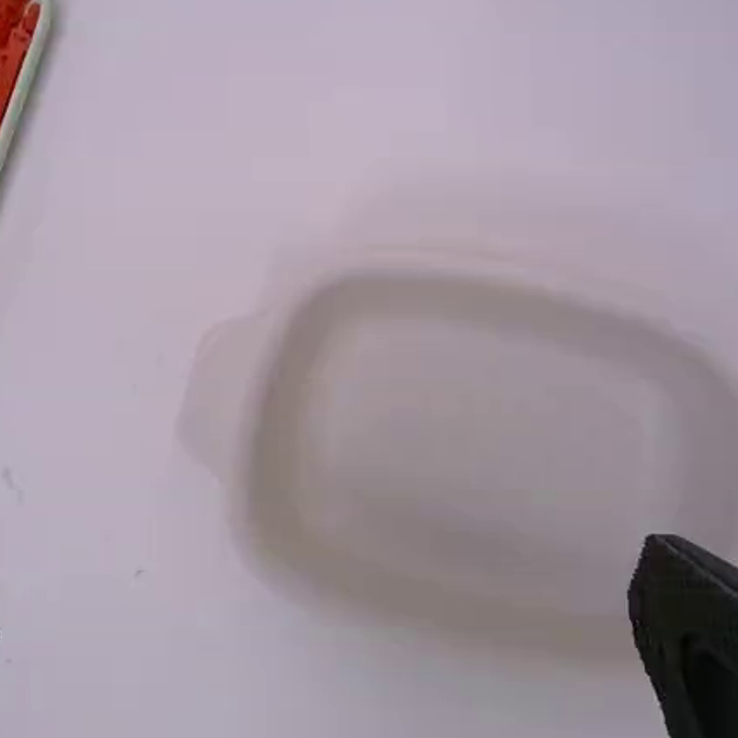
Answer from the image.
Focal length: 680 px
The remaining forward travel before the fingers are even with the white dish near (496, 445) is 7 inches.
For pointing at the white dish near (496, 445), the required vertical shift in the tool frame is down.
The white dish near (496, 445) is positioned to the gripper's right.
